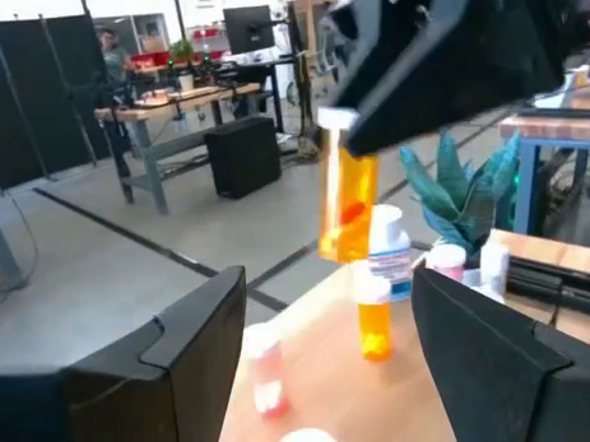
Which way, left or right in the camera's view, would the white cap at (447,255) move if kicked on the side turned toward the yellow bottle at (352,173)?
A) right
B) left
=> A
If the yellow bottle at (352,173) rolls and bumps the white cap at (447,255), does the white cap at (447,255) get pushed right or left as the camera sees it?
A) right
B) left
=> A
If the image is revealed gradually from the bottom up, which of the yellow bottle at (352,173) or the white cap at (447,255) appears first?
A) the yellow bottle
B) the white cap
=> B
When rendering a z-buffer whose values increase with distance from the camera, which has the larger value, the yellow bottle at (352,173) or the white cap at (447,255)?
A) the white cap
B) the yellow bottle
=> A
